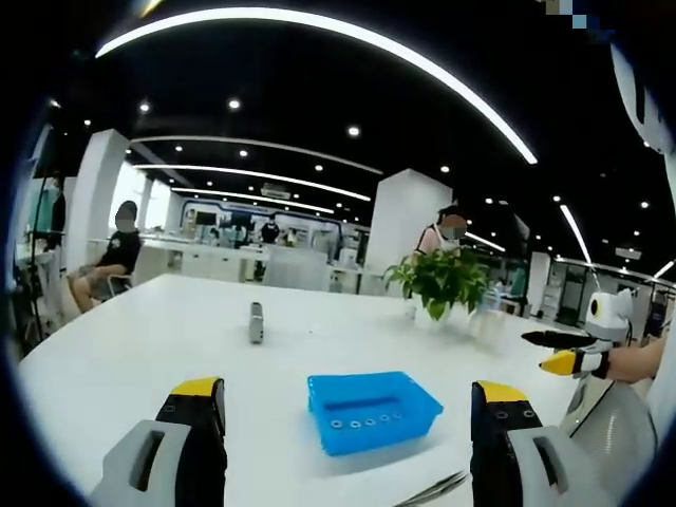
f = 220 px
How far back from the lens is point x=482, y=121? (in meters) Just the number.
=> 1.65
Camera-to-point x=189, y=163 range? (in meters) Just the number.
=> 3.45
Check if point x=390, y=205 is closer to camera than point x=359, y=396. Return a boolean.
=> false
Tell me the distance from the viewpoint to point x=171, y=205. (in meters) Just the number.
=> 4.23
Depth reading at point x=236, y=228? (in meters) Just the number.
=> 4.68
